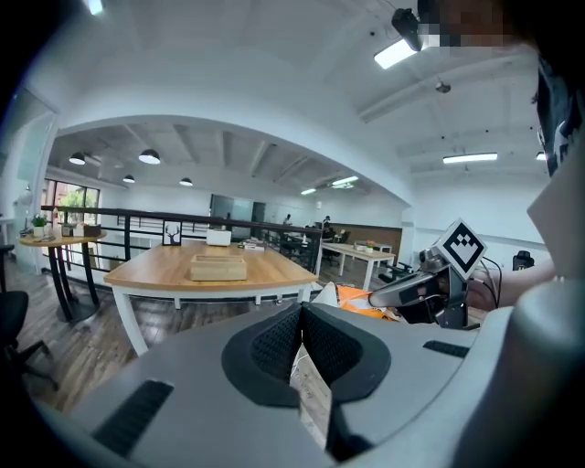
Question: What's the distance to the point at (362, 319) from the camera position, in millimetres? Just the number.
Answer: 76

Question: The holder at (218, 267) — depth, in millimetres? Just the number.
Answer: 512

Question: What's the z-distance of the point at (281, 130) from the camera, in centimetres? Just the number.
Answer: 161

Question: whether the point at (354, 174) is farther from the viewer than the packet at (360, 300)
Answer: Yes

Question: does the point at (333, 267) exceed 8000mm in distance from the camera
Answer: No

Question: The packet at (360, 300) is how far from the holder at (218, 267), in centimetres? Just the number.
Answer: 52

